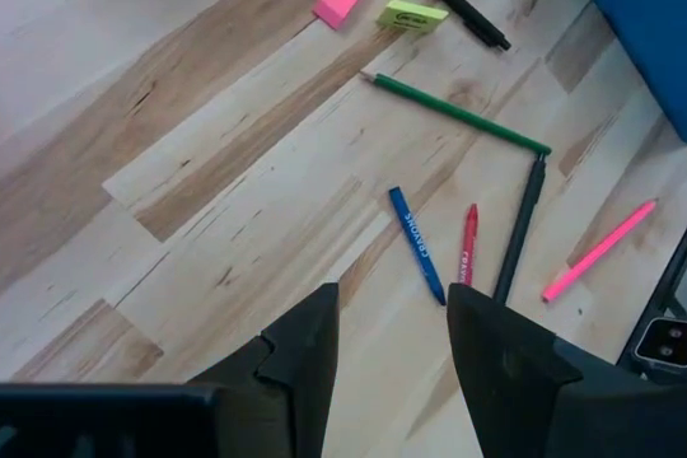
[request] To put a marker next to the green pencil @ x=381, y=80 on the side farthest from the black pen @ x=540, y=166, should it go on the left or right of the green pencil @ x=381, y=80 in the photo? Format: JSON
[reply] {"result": "left"}
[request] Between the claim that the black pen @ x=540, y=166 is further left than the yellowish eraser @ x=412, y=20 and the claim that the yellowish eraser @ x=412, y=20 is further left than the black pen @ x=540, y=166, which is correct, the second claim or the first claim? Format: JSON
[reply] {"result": "the second claim"}
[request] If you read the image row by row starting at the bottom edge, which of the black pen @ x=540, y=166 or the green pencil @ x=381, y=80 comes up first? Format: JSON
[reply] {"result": "the black pen"}
